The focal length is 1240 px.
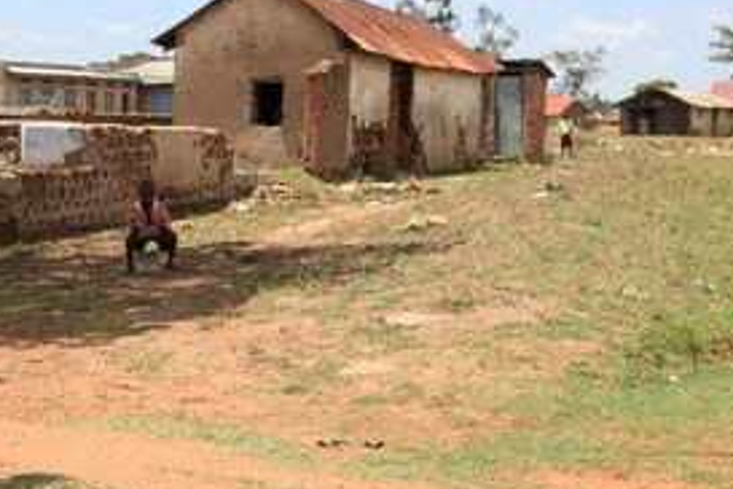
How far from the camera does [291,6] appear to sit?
26754 millimetres

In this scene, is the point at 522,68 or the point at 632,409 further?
the point at 522,68

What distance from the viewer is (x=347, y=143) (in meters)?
26.3

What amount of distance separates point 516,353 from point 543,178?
15.0m

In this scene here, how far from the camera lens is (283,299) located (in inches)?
503

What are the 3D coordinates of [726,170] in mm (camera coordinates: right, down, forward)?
(8969, -1857, 32371)

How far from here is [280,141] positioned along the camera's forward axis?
87.6 feet

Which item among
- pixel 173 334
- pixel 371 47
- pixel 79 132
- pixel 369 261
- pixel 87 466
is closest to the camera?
pixel 87 466

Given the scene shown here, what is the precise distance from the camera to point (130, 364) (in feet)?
33.6

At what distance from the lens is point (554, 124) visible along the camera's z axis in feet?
205

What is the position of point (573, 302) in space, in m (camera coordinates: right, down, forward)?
(1.94, 0.55, 12.07)

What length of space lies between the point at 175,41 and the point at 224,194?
6389 millimetres

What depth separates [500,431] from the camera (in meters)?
8.40

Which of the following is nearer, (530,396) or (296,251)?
(530,396)

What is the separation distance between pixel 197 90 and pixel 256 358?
59.2 feet

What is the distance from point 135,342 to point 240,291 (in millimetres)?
2629

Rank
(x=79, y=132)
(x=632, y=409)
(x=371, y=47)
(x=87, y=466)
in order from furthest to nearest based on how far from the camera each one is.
(x=371, y=47)
(x=79, y=132)
(x=632, y=409)
(x=87, y=466)

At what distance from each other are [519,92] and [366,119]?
10.7m

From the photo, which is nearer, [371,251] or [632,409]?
[632,409]

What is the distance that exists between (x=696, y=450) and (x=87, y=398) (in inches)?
166

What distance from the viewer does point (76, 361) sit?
10.3 meters

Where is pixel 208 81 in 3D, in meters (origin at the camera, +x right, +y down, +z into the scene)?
(-3.56, -3.65, 27.60)

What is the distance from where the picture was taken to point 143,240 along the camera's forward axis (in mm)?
14836
